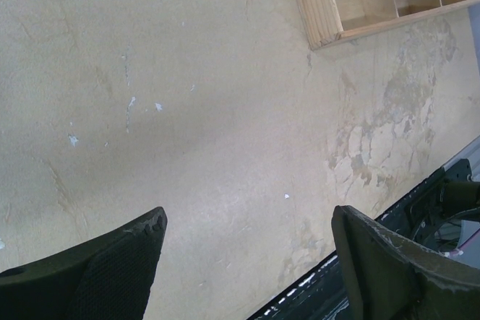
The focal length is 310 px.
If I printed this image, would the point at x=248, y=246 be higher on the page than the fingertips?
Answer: no
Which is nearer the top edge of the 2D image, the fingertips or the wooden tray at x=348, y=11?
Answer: the wooden tray at x=348, y=11
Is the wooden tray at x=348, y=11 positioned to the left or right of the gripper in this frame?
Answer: right
